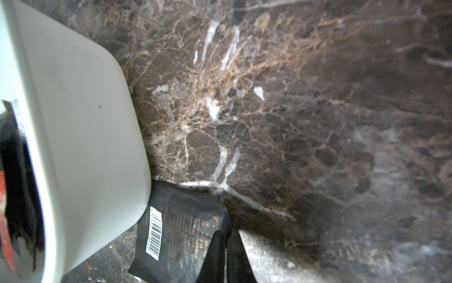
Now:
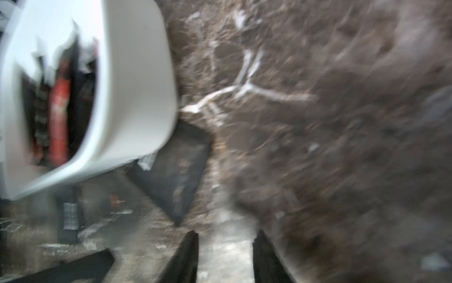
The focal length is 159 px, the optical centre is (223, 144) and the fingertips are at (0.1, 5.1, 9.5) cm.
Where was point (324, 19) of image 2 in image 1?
[302, 139]
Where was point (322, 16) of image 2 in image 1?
[300, 135]
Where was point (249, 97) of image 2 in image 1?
[226, 197]
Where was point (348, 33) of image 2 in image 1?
[326, 162]
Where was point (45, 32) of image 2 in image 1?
out of view
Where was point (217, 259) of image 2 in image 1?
out of view
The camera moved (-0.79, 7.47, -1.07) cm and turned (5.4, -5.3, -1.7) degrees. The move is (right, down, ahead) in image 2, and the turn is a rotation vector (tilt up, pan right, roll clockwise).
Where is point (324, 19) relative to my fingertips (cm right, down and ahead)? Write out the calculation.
Same point in image 1: (302, 139)
Lens distortion: small
Without the rotation = (302, 139) rotated by (-5.4, 5.3, 1.7) degrees = (321, 157)
Shift in y = 157 - 19 = 138 px
Pixels from centre = 157 - 144 = 13 px
Depth = (focal length · move down - pixels from centre · move ahead) / shift = (159 · 7.47 - 13 · (-1.07)) / 138 = (1187.73 - (-13.91)) / 138 = 1201.64 / 138 = 8.7 cm
Right of the camera ≈ 5.6 cm
Down from the camera ≈ -6.4 cm
From the fingertips = (right, down, depth) - fingertips = (5.6, -6.4, 8.7) - (0.1, 5.1, 9.5) = (5.5, -11.5, -0.8) cm
Between the fingers? no
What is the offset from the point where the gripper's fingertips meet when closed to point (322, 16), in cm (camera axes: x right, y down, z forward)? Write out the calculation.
Same point in image 1: (300, 135)
Lens distortion: small
Without the rotation = (300, 135) rotated by (-5.4, 5.3, 1.7) degrees = (319, 153)
Shift in y = 153 - 16 = 137 px
Pixels from centre = 153 - 144 = 9 px
Depth = (focal length · move down - pixels from centre · move ahead) / shift = (159 · 7.47 - 9 · (-1.07)) / 137 = (1187.73 - (-9.63)) / 137 = 1197.36 / 137 = 8.7 cm
Right of the camera ≈ 5.5 cm
Down from the camera ≈ -6.6 cm
From the fingertips = (right, down, depth) - fingertips = (5.5, -6.6, 8.7) - (0.1, 5.1, 9.5) = (5.4, -11.7, -0.8) cm
Between the fingers? no
